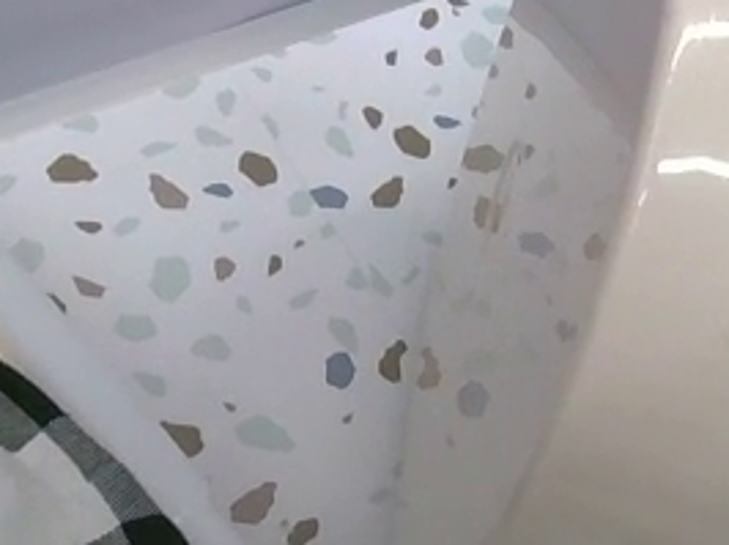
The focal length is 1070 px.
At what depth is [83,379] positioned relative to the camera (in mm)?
283

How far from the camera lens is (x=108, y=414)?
0.28m

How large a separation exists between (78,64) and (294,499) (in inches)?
8.94

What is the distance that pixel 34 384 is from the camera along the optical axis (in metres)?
0.28

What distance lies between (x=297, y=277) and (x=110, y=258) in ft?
0.25

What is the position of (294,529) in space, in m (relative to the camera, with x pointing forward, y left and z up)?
(0.380, 0.025, -0.094)

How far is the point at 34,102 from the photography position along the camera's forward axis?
46.8 cm

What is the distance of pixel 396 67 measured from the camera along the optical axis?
50.7 cm

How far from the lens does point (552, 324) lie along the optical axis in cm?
21.3

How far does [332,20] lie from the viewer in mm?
521

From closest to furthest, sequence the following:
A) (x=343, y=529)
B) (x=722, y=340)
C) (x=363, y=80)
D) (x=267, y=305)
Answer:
1. (x=722, y=340)
2. (x=343, y=529)
3. (x=267, y=305)
4. (x=363, y=80)

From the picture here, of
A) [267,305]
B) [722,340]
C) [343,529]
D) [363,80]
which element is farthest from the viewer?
[363,80]

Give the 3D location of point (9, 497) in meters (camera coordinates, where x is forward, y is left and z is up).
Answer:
(0.243, 0.084, -0.053)

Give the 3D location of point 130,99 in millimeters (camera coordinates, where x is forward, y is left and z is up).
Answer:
(472, 102, 74)

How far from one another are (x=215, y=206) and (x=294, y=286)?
0.05 m

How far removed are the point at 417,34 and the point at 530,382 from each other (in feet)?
1.08

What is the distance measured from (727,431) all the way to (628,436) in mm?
17

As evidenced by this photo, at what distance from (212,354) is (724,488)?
24.6cm

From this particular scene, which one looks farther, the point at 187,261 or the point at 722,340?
the point at 187,261

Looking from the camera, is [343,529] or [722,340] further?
[343,529]

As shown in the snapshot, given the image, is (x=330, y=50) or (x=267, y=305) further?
(x=330, y=50)

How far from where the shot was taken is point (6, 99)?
469mm

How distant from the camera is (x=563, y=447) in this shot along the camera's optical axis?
0.650 feet
